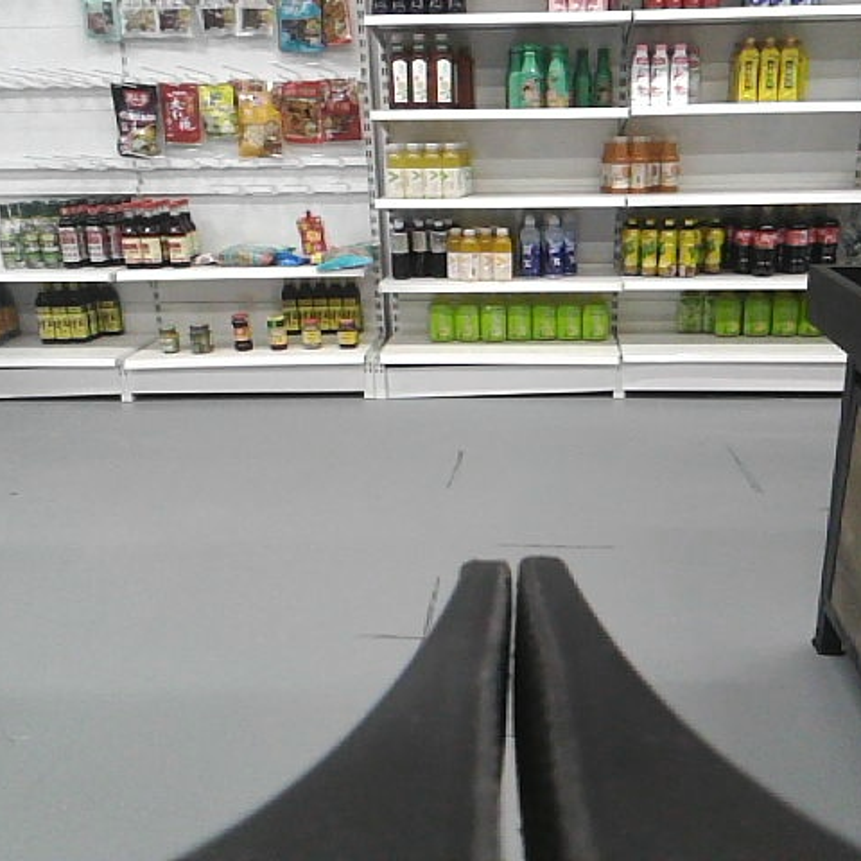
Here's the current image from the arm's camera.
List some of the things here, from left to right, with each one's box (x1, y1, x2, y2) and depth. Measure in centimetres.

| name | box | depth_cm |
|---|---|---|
| small glass jar | [160, 326, 181, 353] | 325.0 |
| red snack bag | [161, 83, 204, 145] | 322.6 |
| small glass jar | [190, 325, 213, 355] | 320.1 |
| small glass jar | [231, 312, 253, 352] | 321.3 |
| small glass jar | [267, 314, 289, 352] | 320.7 |
| red snack bag | [280, 81, 325, 144] | 320.8 |
| small glass jar | [301, 317, 323, 350] | 324.6 |
| red snack bag | [321, 79, 362, 142] | 321.2 |
| small glass jar | [337, 317, 359, 348] | 329.3 |
| white store shelf | [375, 192, 626, 210] | 305.6 |
| white store shelf | [378, 276, 622, 296] | 311.5 |
| green bottle | [574, 48, 594, 108] | 310.8 |
| green bottle | [594, 47, 613, 108] | 313.4 |
| white store shelf | [622, 273, 807, 292] | 310.8 |
| yellow bottle | [732, 38, 761, 102] | 294.0 |
| yellow bottle | [757, 38, 780, 102] | 290.4 |
| yellow bottle | [778, 36, 802, 102] | 290.1 |

